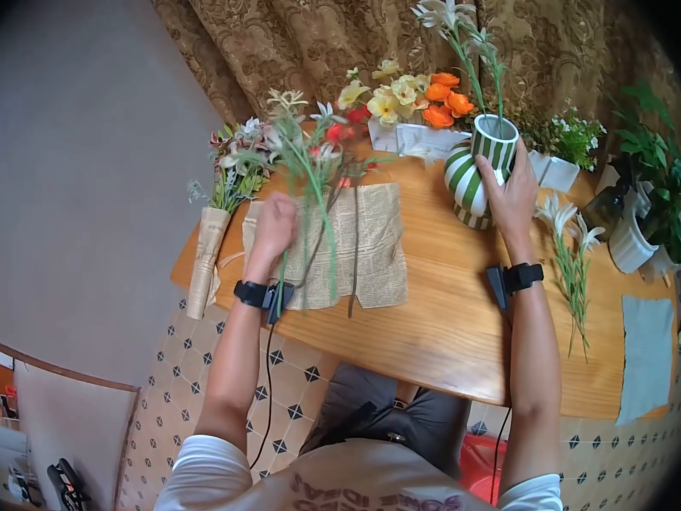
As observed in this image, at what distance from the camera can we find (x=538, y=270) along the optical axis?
0.30m

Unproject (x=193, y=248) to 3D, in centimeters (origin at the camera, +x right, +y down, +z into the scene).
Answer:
(-38.1, -2.1, 60.4)

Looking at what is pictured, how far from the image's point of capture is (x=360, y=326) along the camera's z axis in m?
0.43

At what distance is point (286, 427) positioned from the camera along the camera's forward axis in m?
1.03

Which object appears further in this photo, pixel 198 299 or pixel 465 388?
pixel 198 299

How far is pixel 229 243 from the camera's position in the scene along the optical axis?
59.2 cm

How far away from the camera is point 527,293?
0.972 ft

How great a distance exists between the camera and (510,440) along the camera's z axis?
0.23m

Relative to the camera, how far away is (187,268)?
1.950ft

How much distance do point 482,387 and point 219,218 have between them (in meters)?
0.62

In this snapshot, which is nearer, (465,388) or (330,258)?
(465,388)

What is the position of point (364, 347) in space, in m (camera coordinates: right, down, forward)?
(0.041, 0.150, 0.409)

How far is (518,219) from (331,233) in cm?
34.2

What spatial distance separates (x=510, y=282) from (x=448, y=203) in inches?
8.62

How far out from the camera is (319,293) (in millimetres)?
466

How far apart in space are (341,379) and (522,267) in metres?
0.45

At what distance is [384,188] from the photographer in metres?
0.54

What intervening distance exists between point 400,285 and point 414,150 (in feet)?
0.93

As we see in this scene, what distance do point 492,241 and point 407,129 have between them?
292 mm

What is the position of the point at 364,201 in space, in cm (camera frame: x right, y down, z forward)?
(5.0, -11.2, 54.1)
